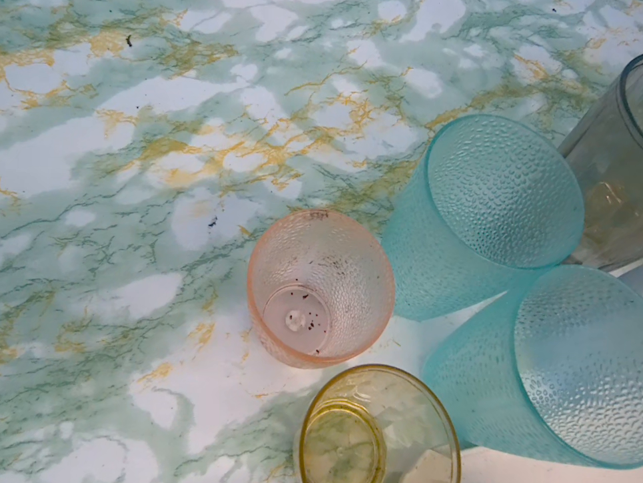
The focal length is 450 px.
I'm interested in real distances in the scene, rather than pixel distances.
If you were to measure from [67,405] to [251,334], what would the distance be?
11.2 centimetres

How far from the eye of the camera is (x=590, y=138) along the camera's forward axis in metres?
0.238

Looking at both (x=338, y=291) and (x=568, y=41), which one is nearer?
(x=338, y=291)

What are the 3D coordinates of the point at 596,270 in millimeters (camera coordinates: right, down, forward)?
(122, 13, 210)

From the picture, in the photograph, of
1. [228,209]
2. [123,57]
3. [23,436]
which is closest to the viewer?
[23,436]

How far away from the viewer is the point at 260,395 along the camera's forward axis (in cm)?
26.8

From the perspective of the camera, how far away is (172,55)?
34.7 centimetres

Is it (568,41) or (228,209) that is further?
(568,41)

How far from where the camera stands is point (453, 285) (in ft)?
0.747

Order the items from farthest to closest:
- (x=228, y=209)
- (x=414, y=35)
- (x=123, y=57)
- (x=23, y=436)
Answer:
(x=414, y=35) > (x=123, y=57) > (x=228, y=209) > (x=23, y=436)

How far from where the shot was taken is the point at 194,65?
34.8 cm

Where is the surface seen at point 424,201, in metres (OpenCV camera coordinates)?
(0.046, -0.017, 0.208)

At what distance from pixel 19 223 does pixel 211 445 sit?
179 mm

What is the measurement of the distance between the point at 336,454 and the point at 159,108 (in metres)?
0.255

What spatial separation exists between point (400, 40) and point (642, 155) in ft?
0.797

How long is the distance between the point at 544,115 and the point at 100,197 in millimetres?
366

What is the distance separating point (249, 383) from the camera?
0.882 feet

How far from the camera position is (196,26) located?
1.188 feet

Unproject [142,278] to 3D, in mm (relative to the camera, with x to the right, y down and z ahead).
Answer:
(-115, 22, 278)

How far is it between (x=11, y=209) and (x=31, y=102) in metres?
0.078

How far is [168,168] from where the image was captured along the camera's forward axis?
12.23 inches

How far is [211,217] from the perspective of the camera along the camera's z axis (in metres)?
0.304

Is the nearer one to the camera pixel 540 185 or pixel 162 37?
pixel 540 185
